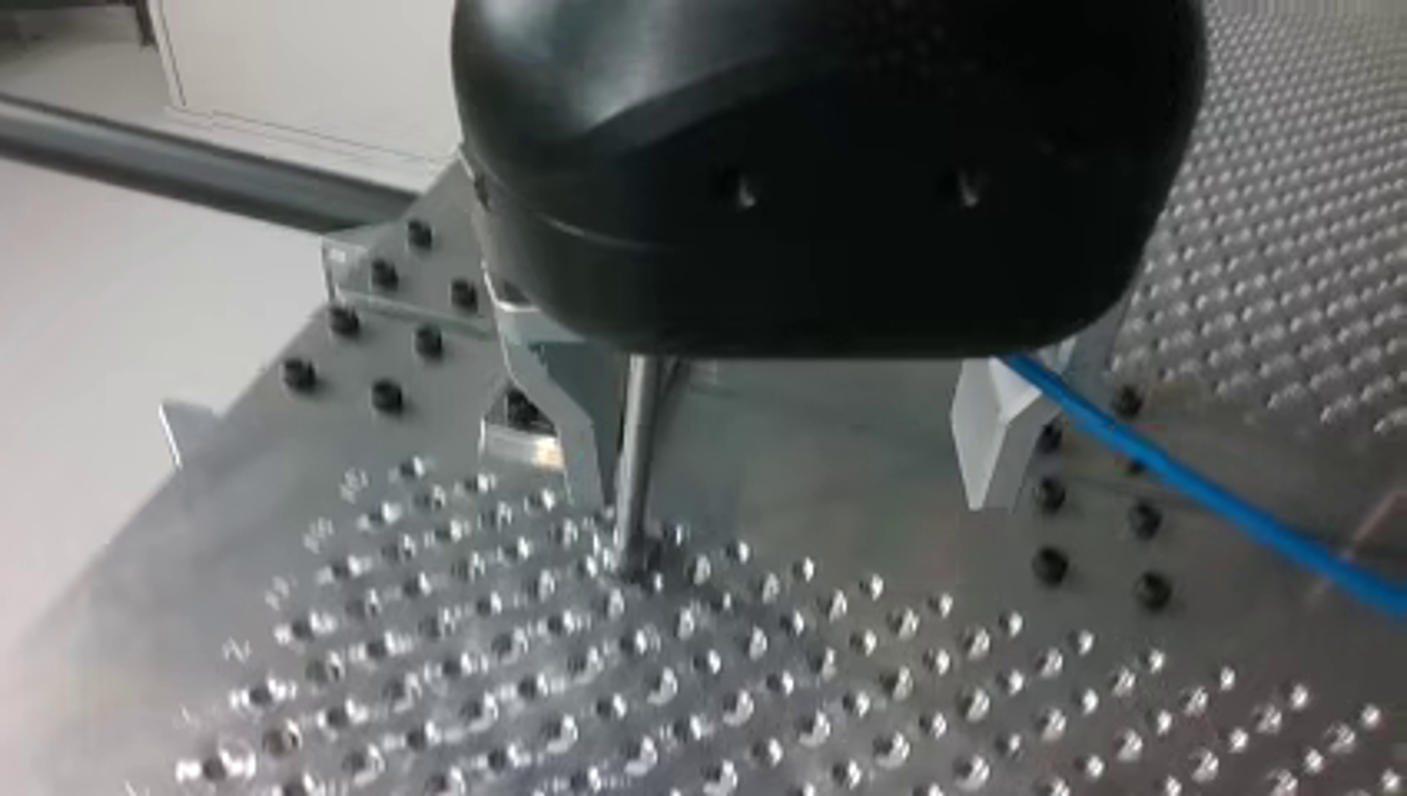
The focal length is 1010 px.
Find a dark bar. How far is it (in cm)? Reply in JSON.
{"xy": [147, 160], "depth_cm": 46.8}
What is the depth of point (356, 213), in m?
0.46
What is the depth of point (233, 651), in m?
0.25
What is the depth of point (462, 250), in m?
0.39
